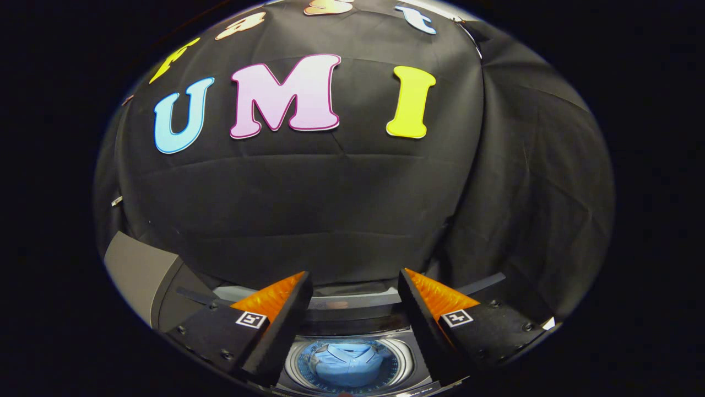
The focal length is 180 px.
1. How do the surface at (x=424, y=157) and the surface at (x=397, y=85) compare, which is closer to the camera? Answer in JSON.
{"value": "surface at (x=397, y=85)"}
2. Checking: how far is the surface at (x=231, y=225) from the surface at (x=211, y=243) (metres)? Answer in JSON.
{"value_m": 0.195}
3. Estimate the real-world distance between the surface at (x=351, y=144) and the surface at (x=397, y=85). Report lengths in metres. Answer in JSON.
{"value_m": 0.281}
4. Does the surface at (x=348, y=290) appear closer to the camera than the surface at (x=231, y=225) in this picture? Answer in JSON.
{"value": false}
